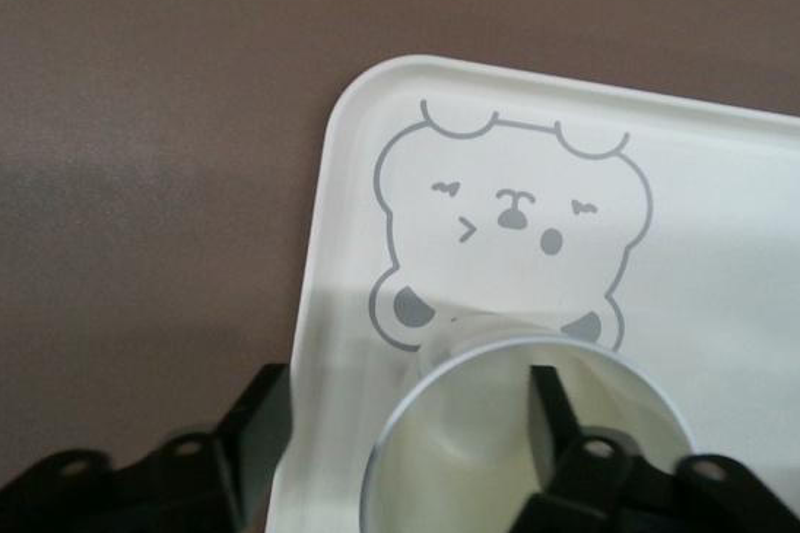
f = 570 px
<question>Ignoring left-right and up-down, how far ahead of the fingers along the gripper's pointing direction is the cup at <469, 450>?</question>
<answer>2.5 cm more.</answer>
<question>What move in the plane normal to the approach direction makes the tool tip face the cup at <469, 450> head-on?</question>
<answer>Needs 1.9 cm right and 2.7 cm down to point at the cup at <469, 450>.</answer>
